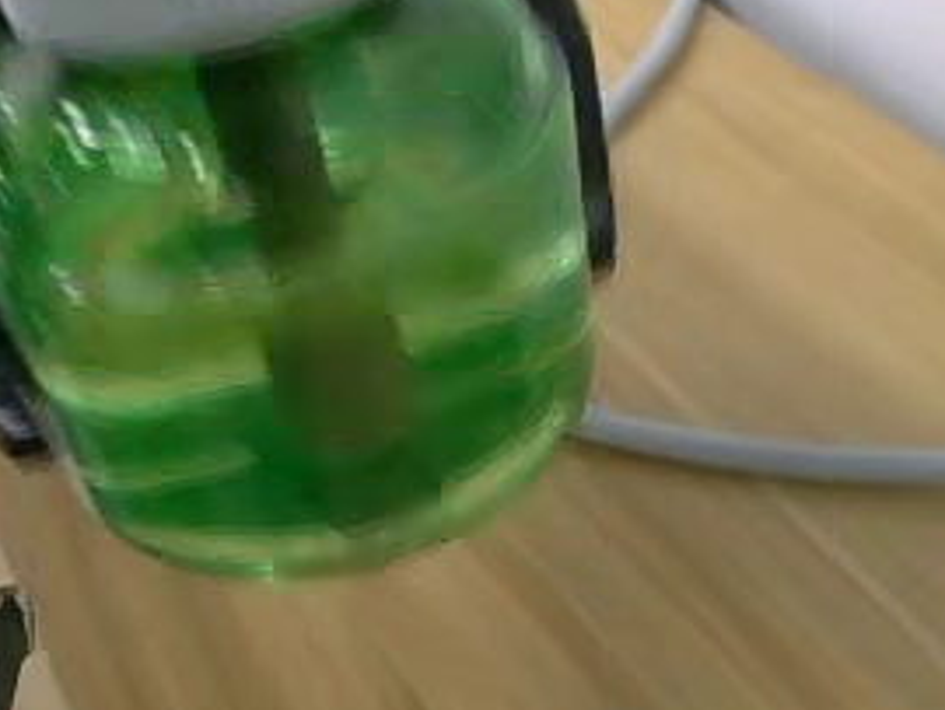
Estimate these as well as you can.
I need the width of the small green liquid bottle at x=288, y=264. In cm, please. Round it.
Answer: Roughly 4 cm.
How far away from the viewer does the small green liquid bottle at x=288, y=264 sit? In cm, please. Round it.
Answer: Roughly 9 cm.
